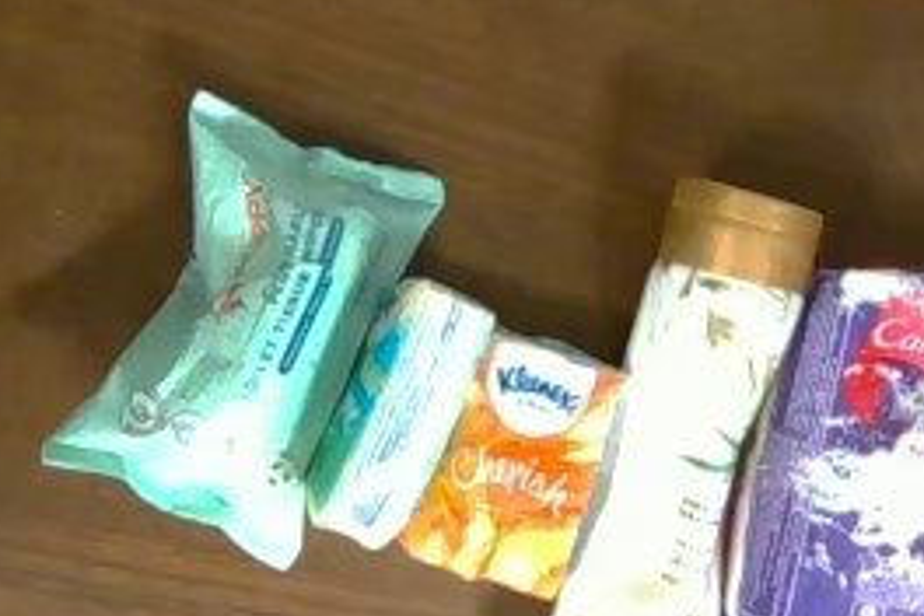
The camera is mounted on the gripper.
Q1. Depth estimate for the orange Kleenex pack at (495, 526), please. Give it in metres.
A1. 0.346 m

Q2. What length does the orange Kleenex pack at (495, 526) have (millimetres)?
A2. 74 mm

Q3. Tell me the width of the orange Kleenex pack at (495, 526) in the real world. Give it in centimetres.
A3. 4.6 cm

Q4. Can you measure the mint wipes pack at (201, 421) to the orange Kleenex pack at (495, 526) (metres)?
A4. 0.095 m

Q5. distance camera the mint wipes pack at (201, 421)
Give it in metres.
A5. 0.319 m

